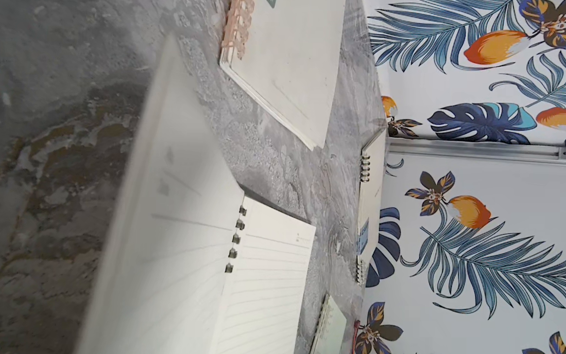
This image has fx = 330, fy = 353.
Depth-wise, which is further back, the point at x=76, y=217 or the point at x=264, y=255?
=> the point at x=264, y=255
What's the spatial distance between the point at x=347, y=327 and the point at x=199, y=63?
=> 571 millimeters
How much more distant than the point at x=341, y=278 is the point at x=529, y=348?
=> 112 millimeters
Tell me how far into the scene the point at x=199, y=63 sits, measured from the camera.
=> 193 millimeters
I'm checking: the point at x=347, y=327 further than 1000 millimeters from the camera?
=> no
